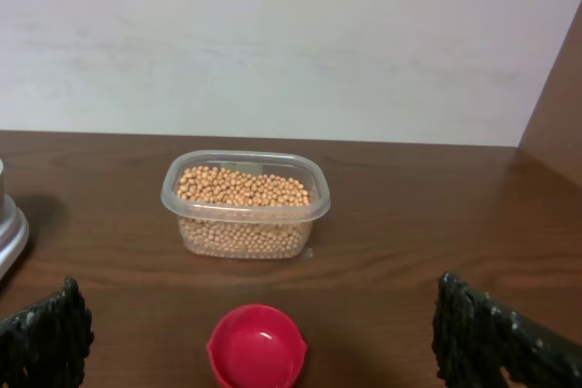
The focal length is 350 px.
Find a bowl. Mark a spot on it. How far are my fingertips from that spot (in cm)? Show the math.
Where the fingertips would meet: pixel (254, 320), depth ≈ 9.5 cm
Bowl: pixel (257, 345), depth ≈ 25.2 cm
Ahead = object depth − fingertip depth = 25.2 − 9.5 = 15.7 cm
Right of the fingertips ≈ 0.2 cm
Down from the fingertips ≈ 7.6 cm
Distance = √(ahead² + right² + down²) = √(15.7² + 0.2² + 7.6²) = 17.4 cm
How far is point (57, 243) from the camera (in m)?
0.365
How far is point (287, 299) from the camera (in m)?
0.314
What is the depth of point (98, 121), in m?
0.588
